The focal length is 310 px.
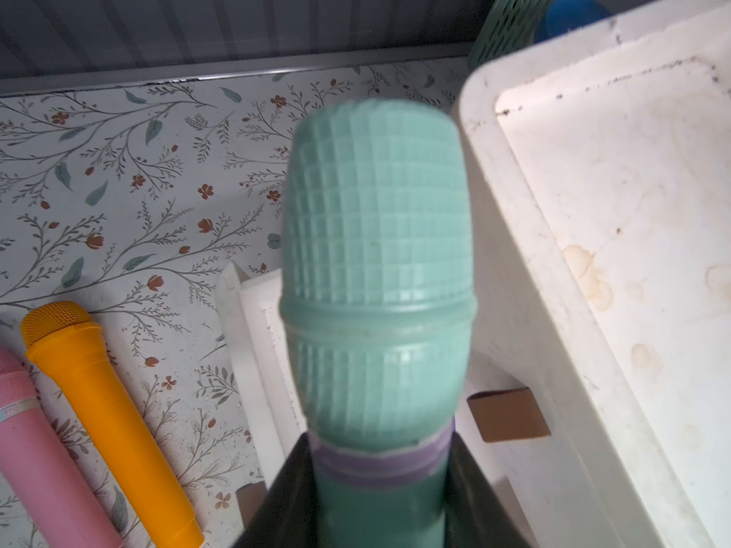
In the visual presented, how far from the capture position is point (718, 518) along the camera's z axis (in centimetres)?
10.8

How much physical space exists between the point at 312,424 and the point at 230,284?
0.488 ft

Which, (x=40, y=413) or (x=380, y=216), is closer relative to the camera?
(x=380, y=216)

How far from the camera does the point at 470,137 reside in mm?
122

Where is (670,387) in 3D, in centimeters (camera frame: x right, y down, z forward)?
(12.3, 4.3, 11.9)

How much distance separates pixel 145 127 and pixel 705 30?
48.3 centimetres

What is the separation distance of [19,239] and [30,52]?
0.22 meters

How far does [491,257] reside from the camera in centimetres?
12.9

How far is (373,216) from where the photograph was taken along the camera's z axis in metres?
0.06

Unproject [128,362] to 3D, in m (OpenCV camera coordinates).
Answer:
(-0.229, 0.081, 0.307)

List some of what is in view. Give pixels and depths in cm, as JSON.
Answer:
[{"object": "orange microphone", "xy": [104, 412], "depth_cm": 26.5}, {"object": "pink microphone", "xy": [18, 436], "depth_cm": 25.5}, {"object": "mint-green microphone", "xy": [377, 265], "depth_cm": 5.9}]

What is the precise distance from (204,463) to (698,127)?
1.407ft

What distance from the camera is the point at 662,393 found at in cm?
11.8

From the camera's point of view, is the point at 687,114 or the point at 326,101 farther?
the point at 326,101

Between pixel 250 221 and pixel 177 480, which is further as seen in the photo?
pixel 250 221

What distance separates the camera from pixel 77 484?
0.26 m

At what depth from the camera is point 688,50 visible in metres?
0.16

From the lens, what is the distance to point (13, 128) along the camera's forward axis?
34.6 centimetres
